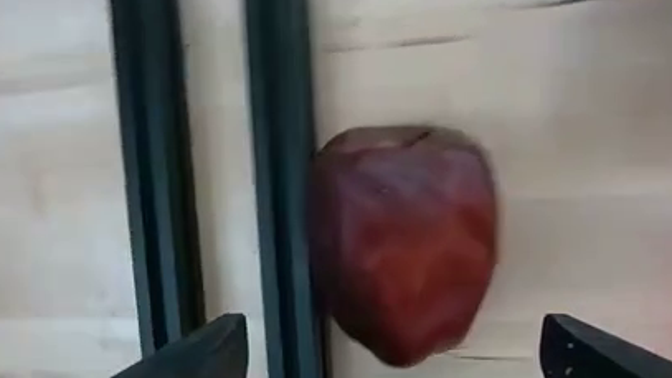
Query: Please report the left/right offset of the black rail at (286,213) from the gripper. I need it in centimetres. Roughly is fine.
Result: Left 4 cm.
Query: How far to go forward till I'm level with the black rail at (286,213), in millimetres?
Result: About 102 mm.
